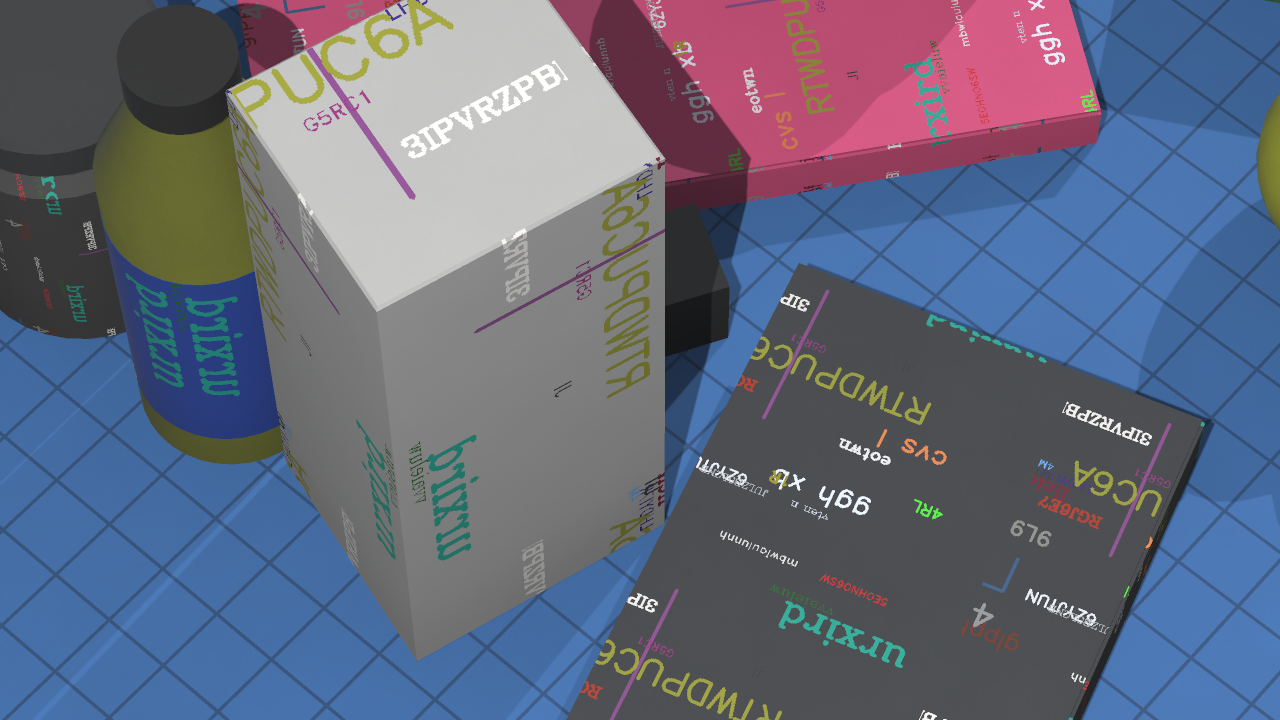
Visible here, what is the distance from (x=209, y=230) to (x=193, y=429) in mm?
104

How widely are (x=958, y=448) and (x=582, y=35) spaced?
0.173m

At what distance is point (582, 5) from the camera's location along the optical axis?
49.10 inches

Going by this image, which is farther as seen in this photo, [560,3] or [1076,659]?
[560,3]

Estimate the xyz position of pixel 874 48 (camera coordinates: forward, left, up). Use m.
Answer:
(1.239, -0.067, 0.090)

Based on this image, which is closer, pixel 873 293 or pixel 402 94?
pixel 402 94

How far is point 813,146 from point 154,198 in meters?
0.222

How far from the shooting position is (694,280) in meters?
1.188

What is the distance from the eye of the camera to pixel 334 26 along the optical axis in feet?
4.081

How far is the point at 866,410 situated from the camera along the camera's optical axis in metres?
1.175

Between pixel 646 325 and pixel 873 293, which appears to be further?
pixel 873 293

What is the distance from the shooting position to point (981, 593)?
1.147 m

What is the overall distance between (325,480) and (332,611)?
0.131 ft

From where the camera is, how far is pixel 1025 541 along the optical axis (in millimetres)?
1155

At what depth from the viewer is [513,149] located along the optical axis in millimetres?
1018

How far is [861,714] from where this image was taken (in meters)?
1.130

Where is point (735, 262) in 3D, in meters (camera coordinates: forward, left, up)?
(1.224, -0.027, 0.028)
